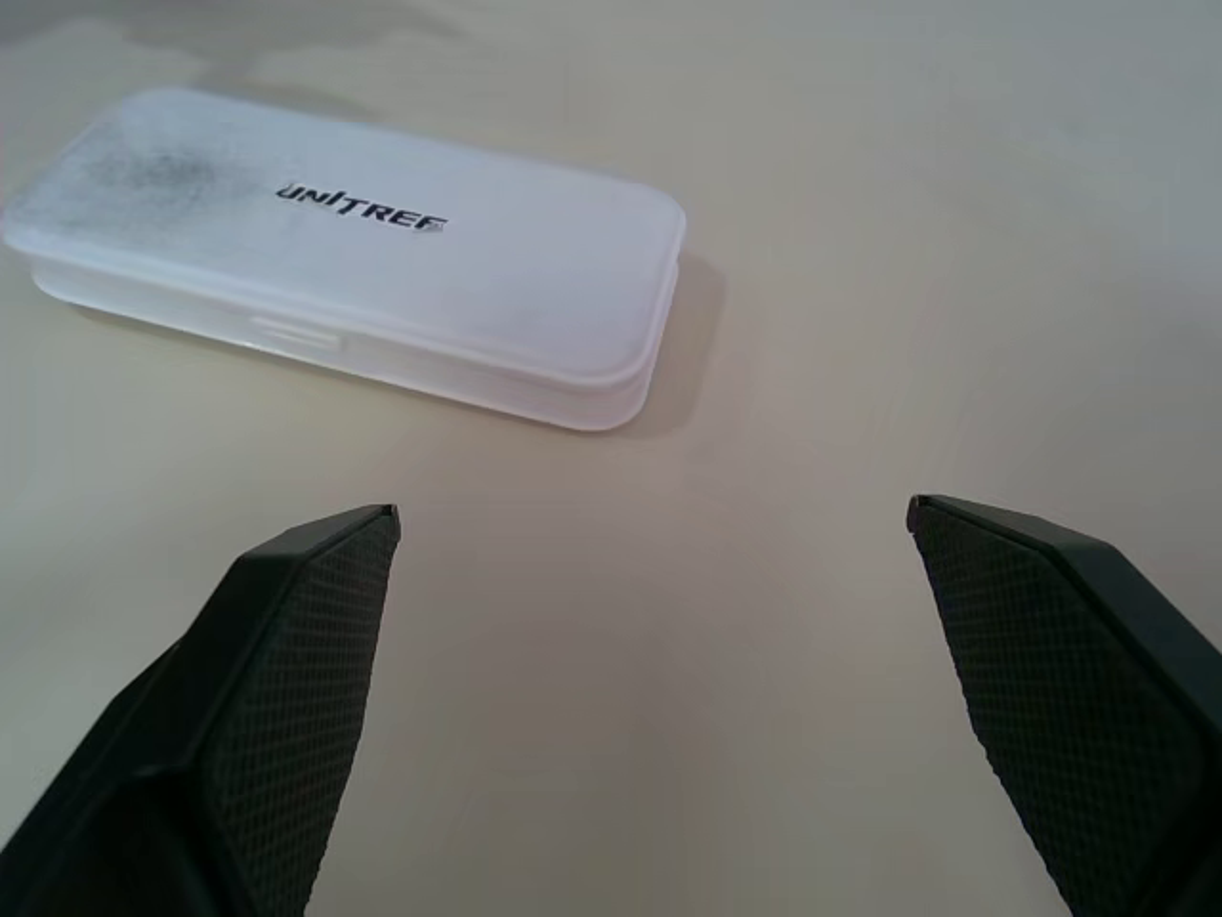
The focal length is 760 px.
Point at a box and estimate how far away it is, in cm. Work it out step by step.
Pixel: (365, 239)
Endpoints: (44, 171), (664, 320)
Size in pixels = √((664 - 44)² + (320 - 171)²) = 638 px
Real size ≈ 17.0 cm
Depth = focal length × real size / size in pixels = 760 × 17.0 / 638 = 20.3 cm
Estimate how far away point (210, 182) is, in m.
0.201
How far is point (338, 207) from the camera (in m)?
0.200
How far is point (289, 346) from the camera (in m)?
0.194
